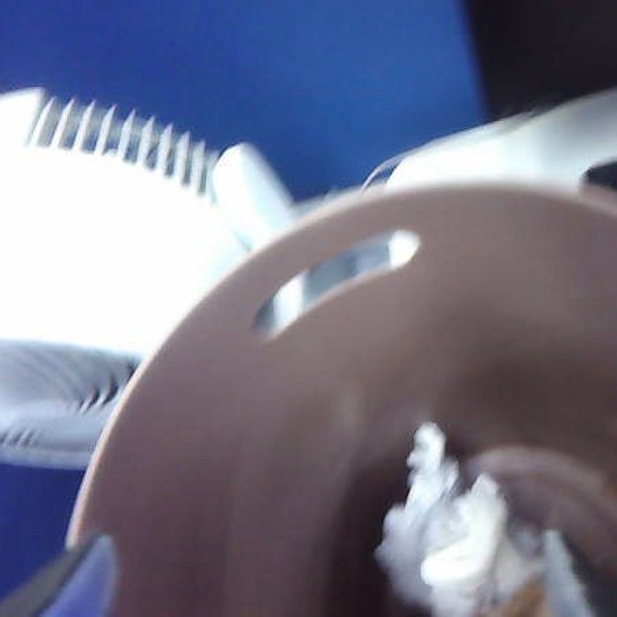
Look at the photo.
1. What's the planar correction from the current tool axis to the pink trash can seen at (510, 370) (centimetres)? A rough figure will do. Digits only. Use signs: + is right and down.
6, 9
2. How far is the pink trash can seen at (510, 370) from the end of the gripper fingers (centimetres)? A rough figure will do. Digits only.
19
